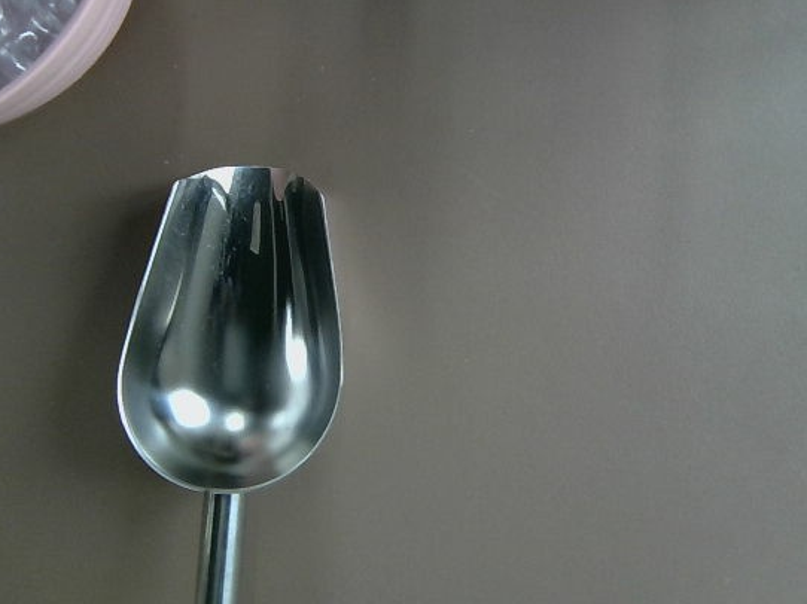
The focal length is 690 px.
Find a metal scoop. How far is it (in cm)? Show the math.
Pixel: (231, 362)
Edge pixels: (123, 358), (334, 408)
Apparent size = sqrt((334 - 123)**2 + (408 - 358)**2) = 217 px
True size ~ 9.6 cm
Depth = focal length * true size / apparent size = 690 * 9.6 / 217 = 30.5 cm
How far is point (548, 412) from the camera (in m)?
0.346
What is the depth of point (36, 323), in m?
0.338
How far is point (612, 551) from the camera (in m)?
0.348
